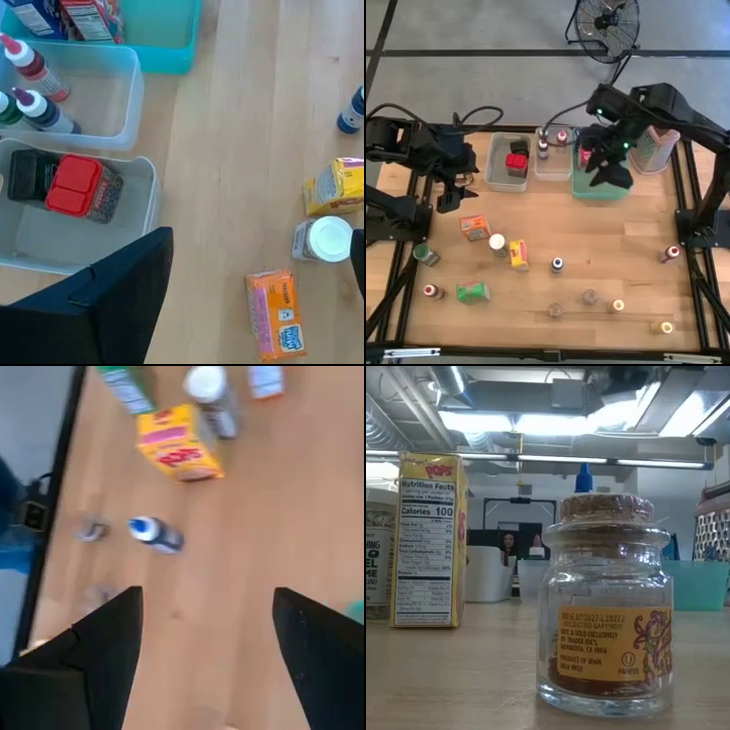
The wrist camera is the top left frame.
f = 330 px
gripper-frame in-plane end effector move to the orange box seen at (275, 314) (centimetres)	3 right, 15 down
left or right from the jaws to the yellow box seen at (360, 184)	right
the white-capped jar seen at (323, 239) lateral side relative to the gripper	right
